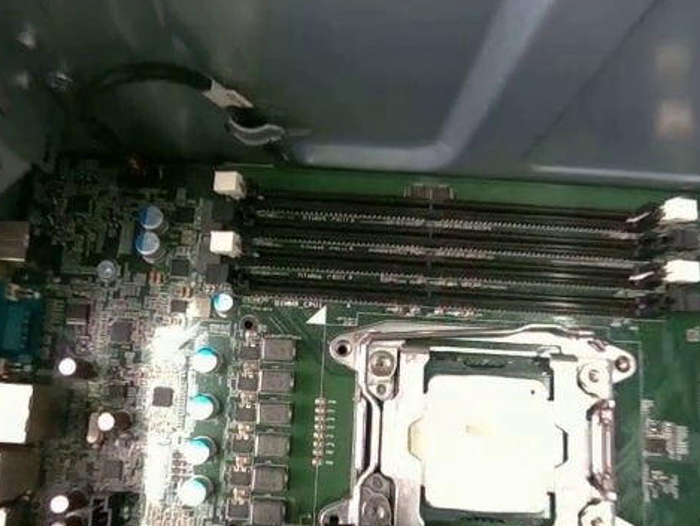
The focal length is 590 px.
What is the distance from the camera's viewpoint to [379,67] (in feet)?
0.523

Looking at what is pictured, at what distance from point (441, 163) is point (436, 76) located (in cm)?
5.0

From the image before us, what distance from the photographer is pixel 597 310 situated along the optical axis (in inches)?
8.05

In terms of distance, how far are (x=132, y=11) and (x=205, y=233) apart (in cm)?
8.2

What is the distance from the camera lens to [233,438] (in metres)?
0.189

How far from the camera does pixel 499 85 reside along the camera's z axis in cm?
16.0

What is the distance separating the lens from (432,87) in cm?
16.8

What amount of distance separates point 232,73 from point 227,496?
0.129m

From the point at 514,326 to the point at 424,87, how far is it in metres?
0.085

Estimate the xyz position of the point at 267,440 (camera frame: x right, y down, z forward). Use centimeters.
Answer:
(-2.6, 5.6, 18.3)

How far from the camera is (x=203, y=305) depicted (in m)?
0.197

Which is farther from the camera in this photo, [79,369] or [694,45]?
[79,369]

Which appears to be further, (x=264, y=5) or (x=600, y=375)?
(x=600, y=375)

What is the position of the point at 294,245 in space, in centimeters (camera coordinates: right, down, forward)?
(-1.9, -0.6, 20.3)

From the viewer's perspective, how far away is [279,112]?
185mm

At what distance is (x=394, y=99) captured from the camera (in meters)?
0.175

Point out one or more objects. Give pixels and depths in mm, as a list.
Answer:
- cpu cover (590, 401): 194 mm

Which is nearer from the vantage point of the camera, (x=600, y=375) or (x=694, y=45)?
(x=694, y=45)
